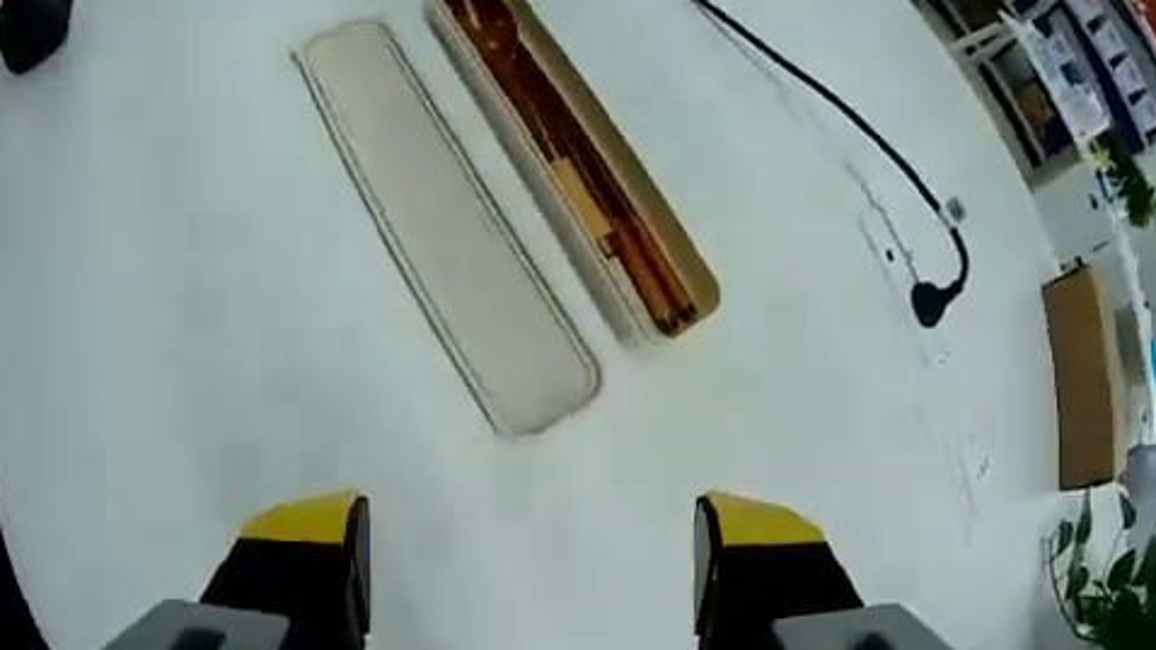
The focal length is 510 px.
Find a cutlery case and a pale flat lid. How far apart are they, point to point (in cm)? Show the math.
Cutlery case: at (571, 158), depth ≈ 25.3 cm
Pale flat lid: at (441, 223), depth ≈ 23.4 cm
Offset in the image plane ≈ 7.1 cm
Depth offset = 25.3 − 23.4 = 1.9 cm
Straight-line distance = √(offset in the image plane² + depth offset²) = √(7.1² + 1.9²) = 7.3 cm
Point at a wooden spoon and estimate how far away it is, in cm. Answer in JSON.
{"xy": [489, 37], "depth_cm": 26.3}
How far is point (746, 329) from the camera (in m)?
0.258
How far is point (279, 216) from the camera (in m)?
0.216
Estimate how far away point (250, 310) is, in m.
0.198
